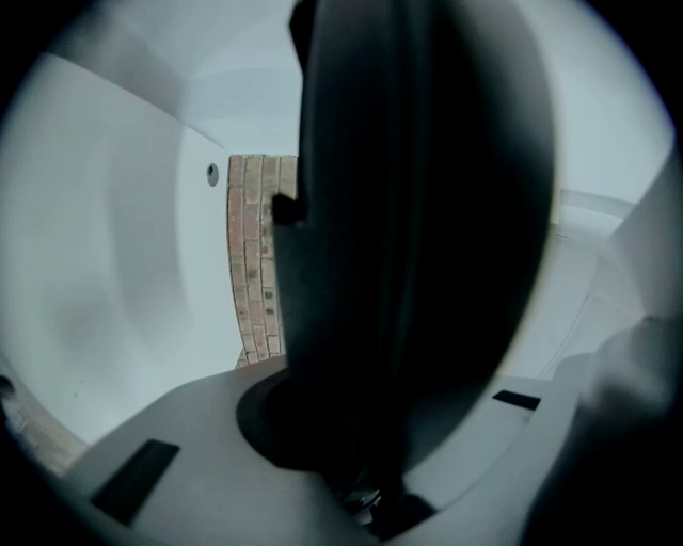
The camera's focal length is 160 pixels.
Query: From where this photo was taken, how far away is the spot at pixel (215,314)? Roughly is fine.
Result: approx. 54 centimeters
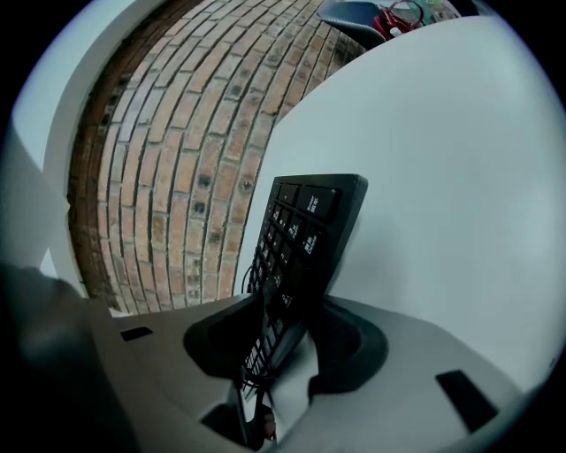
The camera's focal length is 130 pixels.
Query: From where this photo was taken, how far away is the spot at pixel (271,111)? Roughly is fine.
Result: approx. 40 centimeters
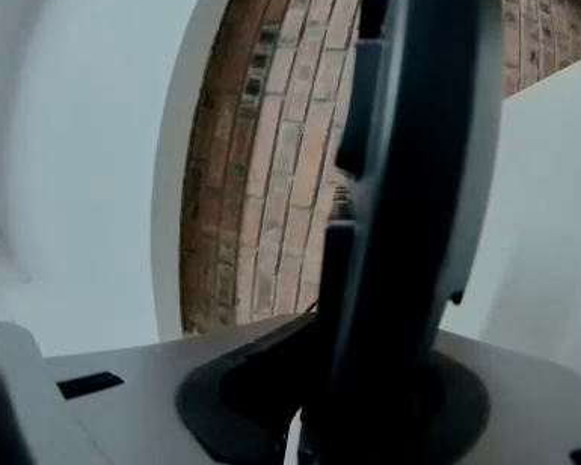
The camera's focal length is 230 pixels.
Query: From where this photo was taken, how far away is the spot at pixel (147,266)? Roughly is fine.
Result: approx. 60 centimeters
